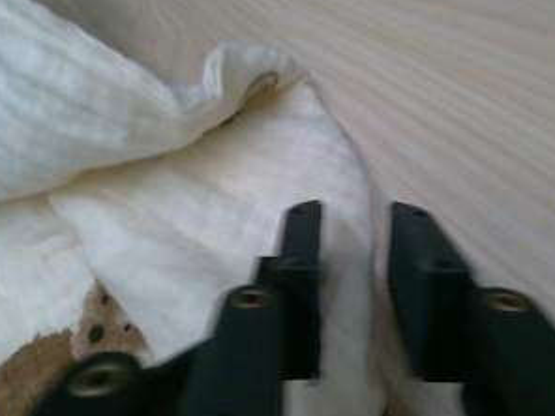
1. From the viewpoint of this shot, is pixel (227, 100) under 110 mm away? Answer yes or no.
No
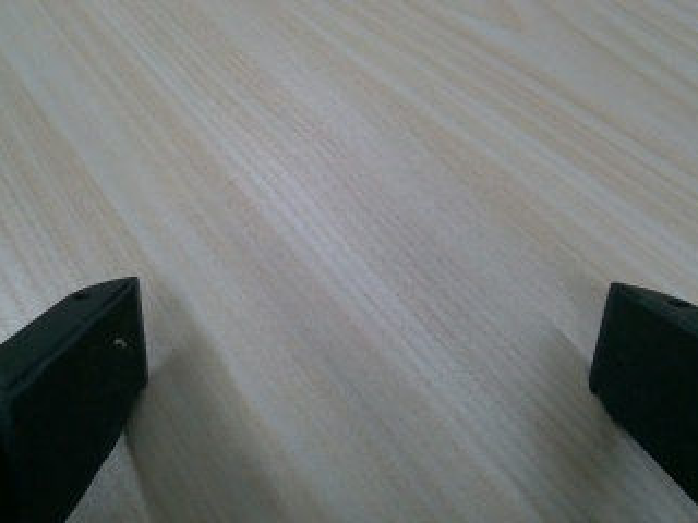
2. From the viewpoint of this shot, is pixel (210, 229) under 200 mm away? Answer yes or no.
Yes
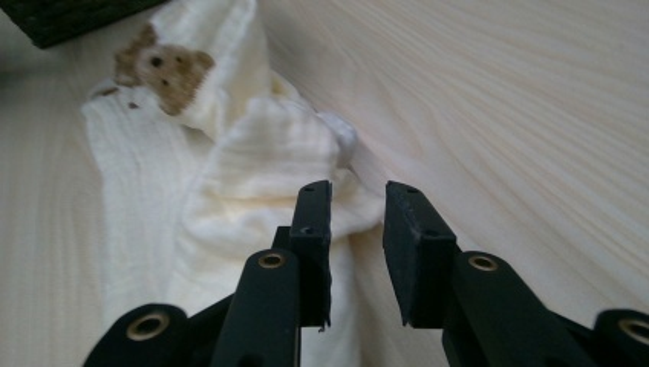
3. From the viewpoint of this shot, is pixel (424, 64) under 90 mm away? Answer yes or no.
No
